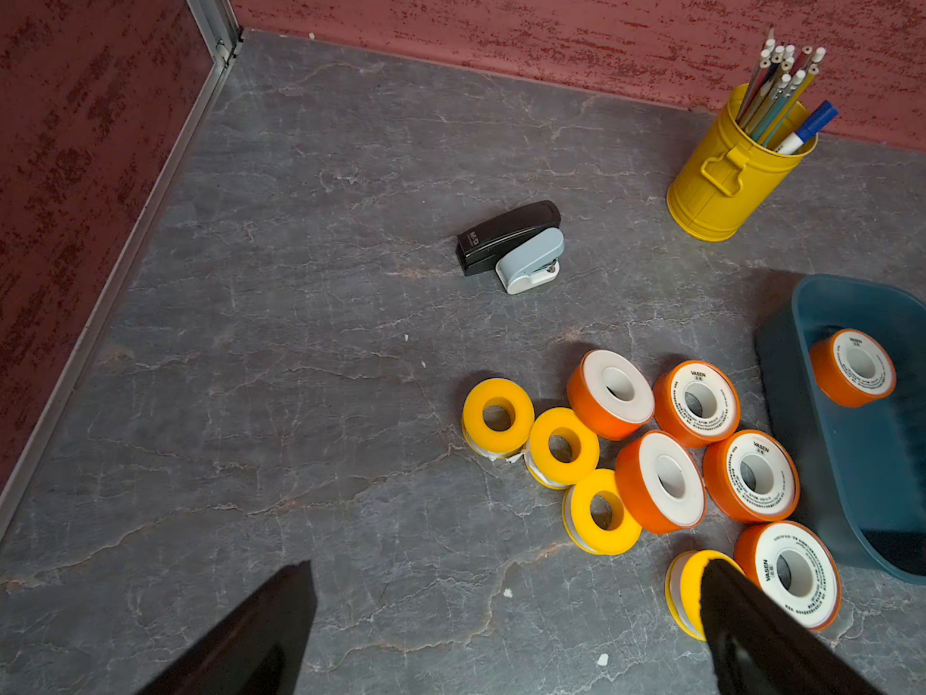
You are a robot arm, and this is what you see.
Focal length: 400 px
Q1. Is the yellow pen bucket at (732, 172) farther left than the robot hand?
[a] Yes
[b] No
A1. [b]

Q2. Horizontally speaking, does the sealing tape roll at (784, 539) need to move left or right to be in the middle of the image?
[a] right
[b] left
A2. [b]

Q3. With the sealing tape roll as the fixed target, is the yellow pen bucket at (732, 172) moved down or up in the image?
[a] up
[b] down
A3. [b]

